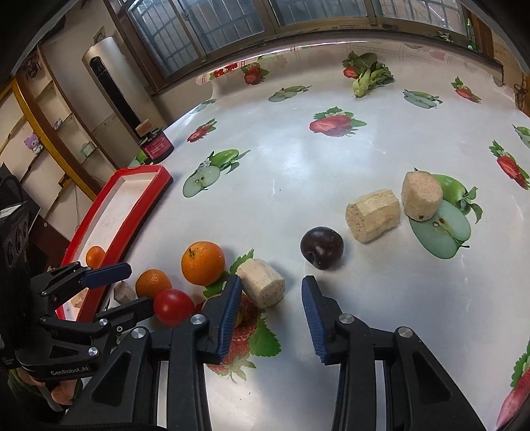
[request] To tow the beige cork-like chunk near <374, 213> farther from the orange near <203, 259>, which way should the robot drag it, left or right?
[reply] Right
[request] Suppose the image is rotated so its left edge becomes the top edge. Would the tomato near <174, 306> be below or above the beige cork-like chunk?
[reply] Above
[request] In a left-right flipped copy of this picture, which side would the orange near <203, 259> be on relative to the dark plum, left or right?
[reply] Right
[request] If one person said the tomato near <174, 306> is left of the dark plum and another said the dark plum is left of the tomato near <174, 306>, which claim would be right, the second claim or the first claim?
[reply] The first claim
